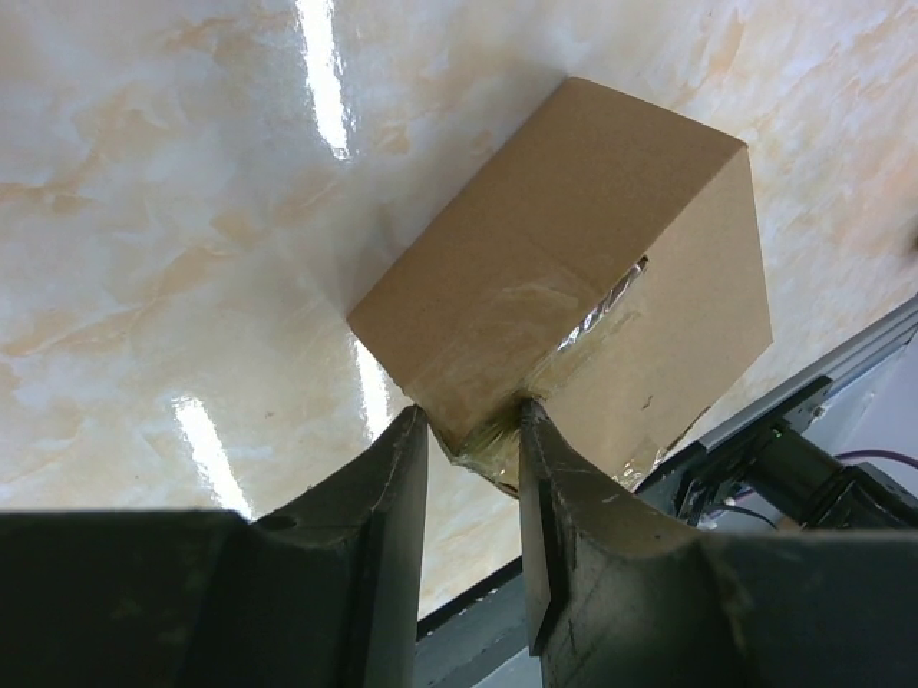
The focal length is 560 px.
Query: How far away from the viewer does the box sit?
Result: 141 mm.
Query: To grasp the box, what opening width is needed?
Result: 100 mm.
